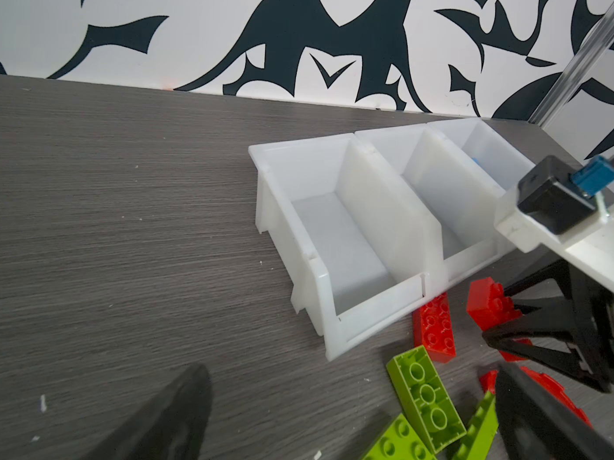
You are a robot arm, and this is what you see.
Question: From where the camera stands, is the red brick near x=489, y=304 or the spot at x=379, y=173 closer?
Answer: Of the red brick near x=489, y=304 and the spot at x=379, y=173, nearest the camera position is the red brick near x=489, y=304.

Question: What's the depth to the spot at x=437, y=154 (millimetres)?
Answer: The range from the camera to the spot at x=437, y=154 is 356mm.

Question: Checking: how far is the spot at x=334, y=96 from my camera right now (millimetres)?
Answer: The scene depth at the spot at x=334, y=96 is 552mm.

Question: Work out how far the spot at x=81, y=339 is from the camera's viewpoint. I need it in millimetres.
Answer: In this image, the depth of the spot at x=81, y=339 is roughly 242mm.

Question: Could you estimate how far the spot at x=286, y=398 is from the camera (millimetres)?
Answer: From the viewpoint of this photo, the spot at x=286, y=398 is 233mm away.

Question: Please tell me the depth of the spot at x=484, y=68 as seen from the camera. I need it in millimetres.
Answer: Measured from the camera, the spot at x=484, y=68 is 568mm away.

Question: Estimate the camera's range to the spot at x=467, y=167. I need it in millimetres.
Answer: From where the picture was taken, the spot at x=467, y=167 is about 326mm away.

